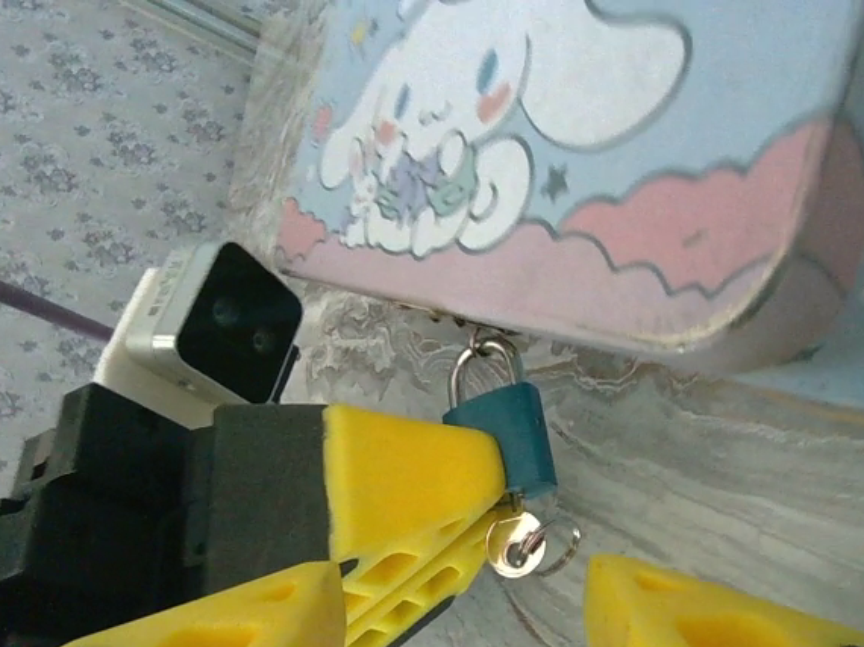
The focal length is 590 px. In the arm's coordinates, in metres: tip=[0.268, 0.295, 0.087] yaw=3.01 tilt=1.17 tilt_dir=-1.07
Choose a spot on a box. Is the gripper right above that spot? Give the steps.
Box: pixel (578, 137)
Where the gripper would land: (464, 588)
Offset right in the picture ≈ 0.036 m
Offset up in the picture ≈ 0.061 m
Picture right, in the arm's axes = (cos(yaw), sin(yaw)) = (cos(3.01), sin(3.01)) = (-0.991, 0.131)
Picture up, in the arm's axes = (-sin(yaw), cos(yaw)) = (-0.131, -0.991)
Move = offset right * picture right + offset up * picture up = 0.036 * (-0.991, 0.131) + 0.061 * (-0.131, -0.991) = (-0.044, -0.056) m
New position = tip + move = (0.268, 0.295) + (-0.044, -0.056) = (0.224, 0.239) m
Length of the move = sqrt((-0.044)^2 + (-0.056)^2) = 0.071 m
Lined up (within 0.02 m)? 0.071 >= 0.02, so no
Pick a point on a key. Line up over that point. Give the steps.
Key: pixel (520, 550)
Where the gripper would land: (464, 588)
Offset right in the picture ≈ -0.023 m (measured parallel to the ground, though from here the point appears right of the landing spot)
Offset up in the picture ≈ 0.009 m
Picture right, in the arm's axes = (cos(yaw), sin(yaw)) = (cos(3.01), sin(3.01)) = (-0.991, 0.131)
Picture up, in the arm's axes = (-sin(yaw), cos(yaw)) = (-0.131, -0.991)
Move = offset right * picture right + offset up * picture up = -0.023 * (-0.991, 0.131) + 0.009 * (-0.131, -0.991) = (0.022, -0.012) m
New position = tip + move = (0.268, 0.295) + (0.022, -0.012) = (0.290, 0.283) m
Length of the move = sqrt(0.022^2 + (-0.012)^2) = 0.025 m
Lined up to begin with (within 0.02 m)? 0.025 >= 0.02, so no
